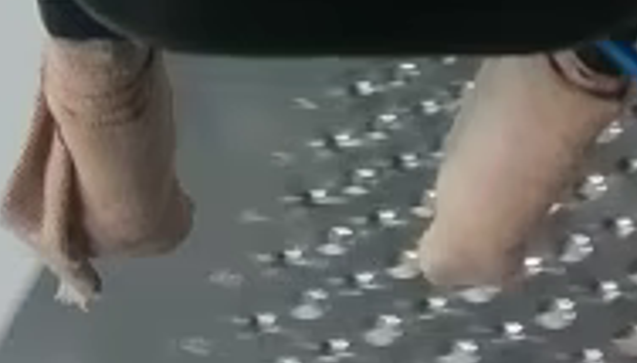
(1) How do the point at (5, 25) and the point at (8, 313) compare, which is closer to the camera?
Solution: The point at (8, 313).
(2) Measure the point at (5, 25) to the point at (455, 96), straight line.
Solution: About 0.140 metres.
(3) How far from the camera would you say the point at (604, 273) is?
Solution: About 0.273 metres.
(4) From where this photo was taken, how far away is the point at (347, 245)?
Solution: About 0.275 metres.
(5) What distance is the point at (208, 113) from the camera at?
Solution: About 0.296 metres.
